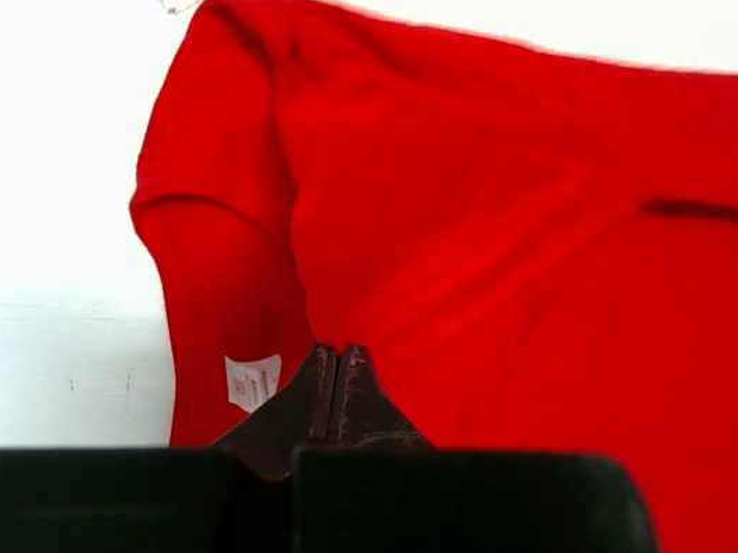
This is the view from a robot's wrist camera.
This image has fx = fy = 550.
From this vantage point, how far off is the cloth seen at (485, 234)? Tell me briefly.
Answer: The cloth seen at (485, 234) has a depth from the camera of 0.258m.
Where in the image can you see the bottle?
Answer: This image doesn't seem to have a bottle in it.
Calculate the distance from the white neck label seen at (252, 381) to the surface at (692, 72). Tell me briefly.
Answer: The distance from the white neck label seen at (252, 381) to the surface at (692, 72) is 0.302m.
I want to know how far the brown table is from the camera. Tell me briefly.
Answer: I can't tell, because I don't see any brown table.
